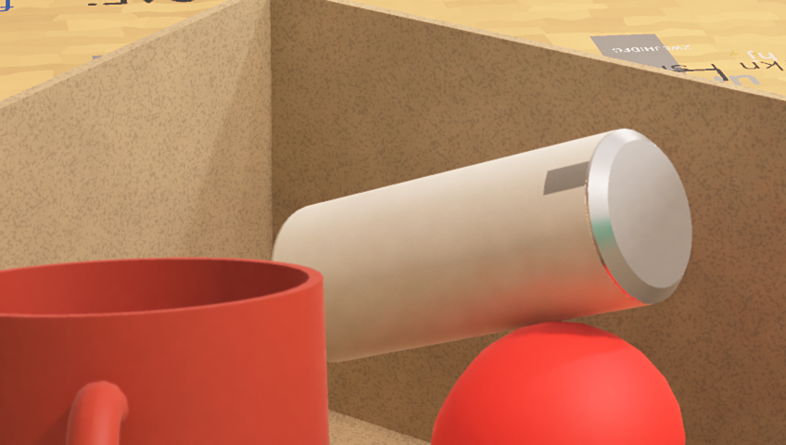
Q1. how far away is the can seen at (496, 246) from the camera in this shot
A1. 25.5 inches

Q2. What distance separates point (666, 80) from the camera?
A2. 28.0 inches

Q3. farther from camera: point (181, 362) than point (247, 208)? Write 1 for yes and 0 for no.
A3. 0

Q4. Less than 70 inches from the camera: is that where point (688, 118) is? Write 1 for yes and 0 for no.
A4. 1

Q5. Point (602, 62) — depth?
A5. 28.5 inches

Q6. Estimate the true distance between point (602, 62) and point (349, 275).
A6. 4.6 inches

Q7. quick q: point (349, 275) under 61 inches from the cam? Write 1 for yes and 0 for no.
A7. 1

